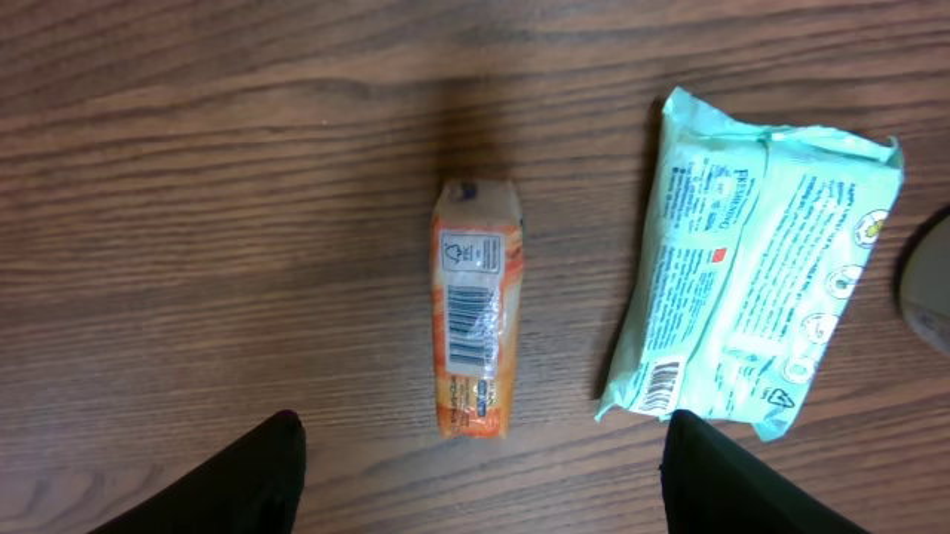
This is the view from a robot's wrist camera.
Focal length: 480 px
- Suppose a robot drags the teal pack a little to the left. Relative to the image, is that toward the centre or away from the centre?
- Toward the centre
- If the arm jogs its gripper a bit to the left in the camera image, does that move it toward or away from the teal pack?
- Away from
